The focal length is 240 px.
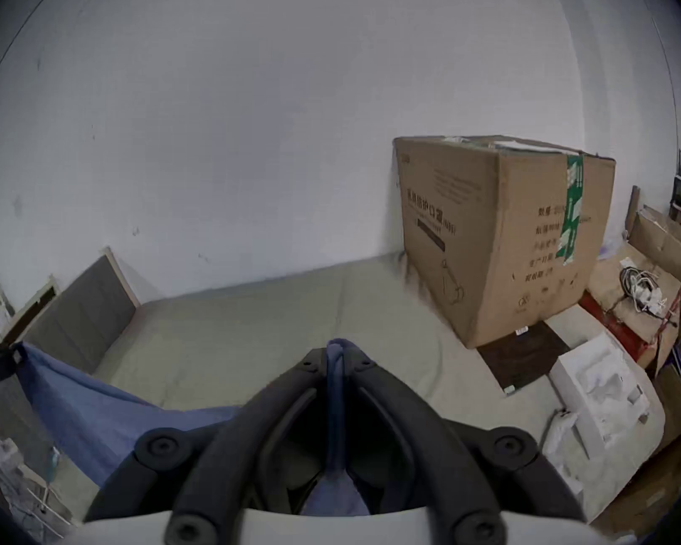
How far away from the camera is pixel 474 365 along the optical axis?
530 millimetres

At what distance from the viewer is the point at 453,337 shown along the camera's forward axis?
0.622 meters

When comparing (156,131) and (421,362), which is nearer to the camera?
(421,362)

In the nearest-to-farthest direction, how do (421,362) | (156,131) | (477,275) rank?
(477,275)
(421,362)
(156,131)

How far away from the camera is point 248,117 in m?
0.714

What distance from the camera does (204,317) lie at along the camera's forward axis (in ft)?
2.904

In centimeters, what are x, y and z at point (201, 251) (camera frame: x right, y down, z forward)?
(-63.9, -8.5, 97.1)

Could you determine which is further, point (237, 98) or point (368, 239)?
point (368, 239)

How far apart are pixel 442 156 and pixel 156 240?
1.209 m

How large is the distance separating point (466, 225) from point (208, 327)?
3.046 ft

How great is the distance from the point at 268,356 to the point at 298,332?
0.412ft

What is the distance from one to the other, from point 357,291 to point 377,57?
2.933 feet

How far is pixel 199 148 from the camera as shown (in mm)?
744

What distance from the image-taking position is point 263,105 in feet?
2.295

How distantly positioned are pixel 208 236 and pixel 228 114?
20.55 inches

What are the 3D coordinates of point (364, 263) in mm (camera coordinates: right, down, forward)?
(107, -38, 1042)

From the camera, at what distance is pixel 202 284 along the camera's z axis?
1058 millimetres

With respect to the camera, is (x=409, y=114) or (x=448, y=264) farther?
(x=409, y=114)

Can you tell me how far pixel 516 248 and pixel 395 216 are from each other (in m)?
0.630

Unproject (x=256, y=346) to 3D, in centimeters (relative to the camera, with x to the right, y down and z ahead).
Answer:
(-26.9, 24.3, 72.1)

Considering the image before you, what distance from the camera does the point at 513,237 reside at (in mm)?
400

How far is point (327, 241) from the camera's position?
1.020 m

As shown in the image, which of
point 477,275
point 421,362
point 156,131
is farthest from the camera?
point 156,131
